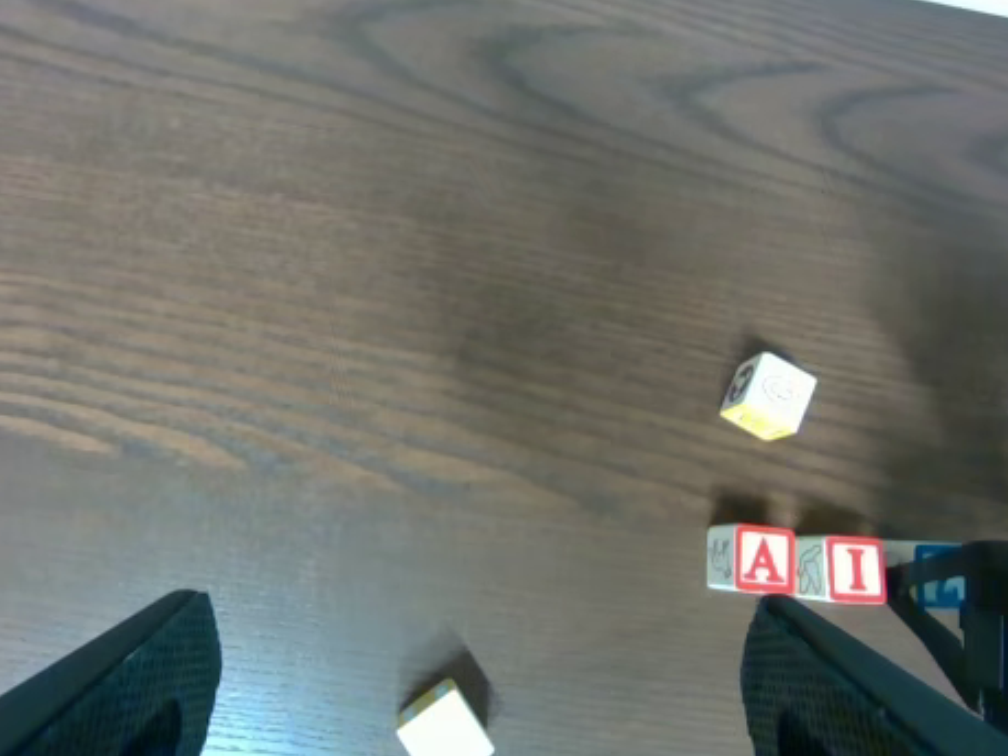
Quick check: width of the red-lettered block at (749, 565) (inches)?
roughly 1.5 in
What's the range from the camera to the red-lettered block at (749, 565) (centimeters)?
roughly 32.5 cm
